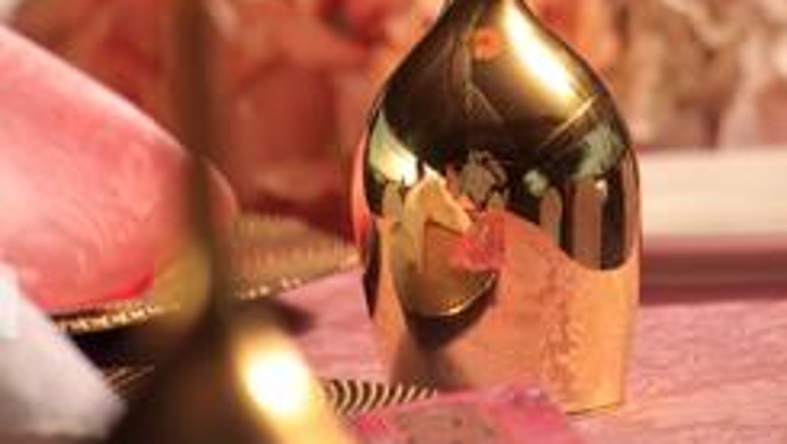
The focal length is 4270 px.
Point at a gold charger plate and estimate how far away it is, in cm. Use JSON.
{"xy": [252, 271], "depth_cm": 129.8}
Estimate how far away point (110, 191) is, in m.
1.256
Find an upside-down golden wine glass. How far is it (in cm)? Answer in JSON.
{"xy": [226, 374], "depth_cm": 100.9}
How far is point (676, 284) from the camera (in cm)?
130.1
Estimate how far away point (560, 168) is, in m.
1.175
